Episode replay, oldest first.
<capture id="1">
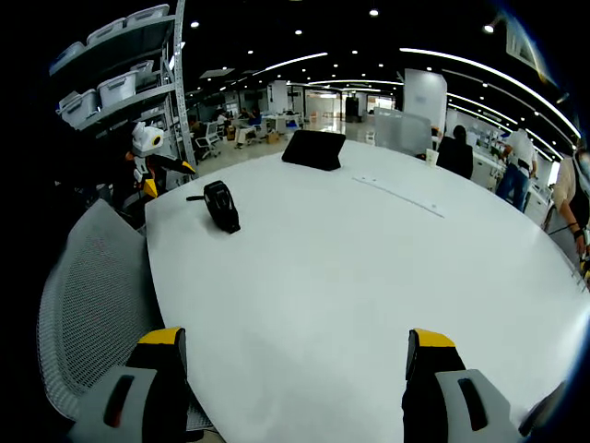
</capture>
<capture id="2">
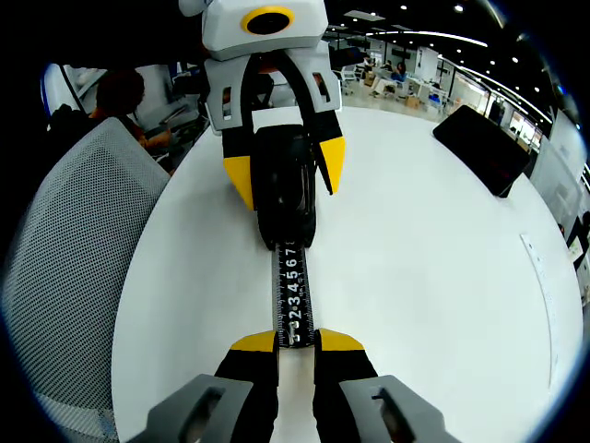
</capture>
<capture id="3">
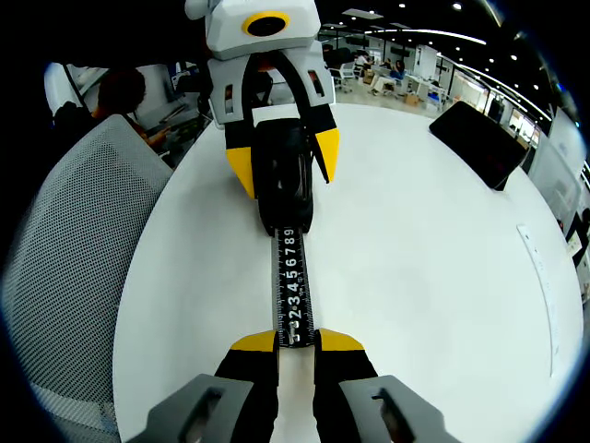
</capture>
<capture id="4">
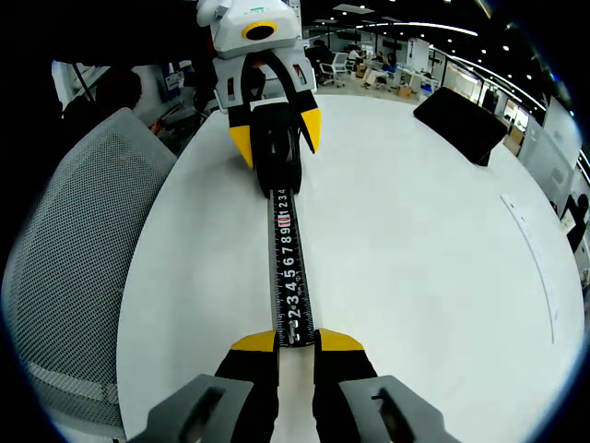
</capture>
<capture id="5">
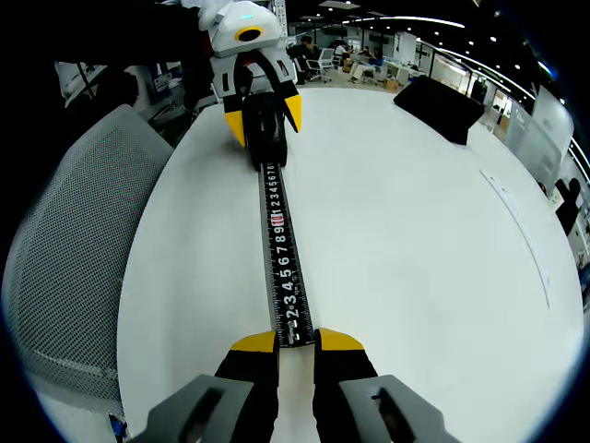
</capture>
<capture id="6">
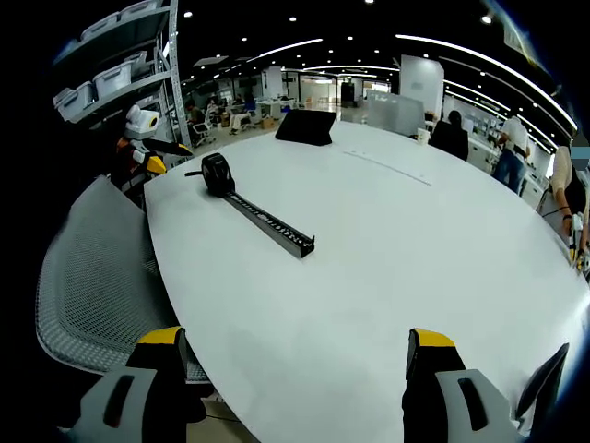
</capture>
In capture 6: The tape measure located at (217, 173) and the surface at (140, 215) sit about 0.24 m from each other.
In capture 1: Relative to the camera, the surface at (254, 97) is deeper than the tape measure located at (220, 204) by 4.46 m.
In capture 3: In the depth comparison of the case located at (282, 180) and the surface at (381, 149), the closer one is the case located at (282, 180).
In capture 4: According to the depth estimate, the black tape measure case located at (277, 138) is 0.18 m from the camera.
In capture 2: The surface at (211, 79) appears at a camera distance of 0.10 m.
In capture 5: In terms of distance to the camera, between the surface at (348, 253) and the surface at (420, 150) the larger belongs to the surface at (420, 150).
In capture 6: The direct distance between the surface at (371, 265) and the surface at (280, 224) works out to 0.14 m.
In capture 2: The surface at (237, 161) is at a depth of 0.14 m.
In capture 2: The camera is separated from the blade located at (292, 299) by 0.13 m.
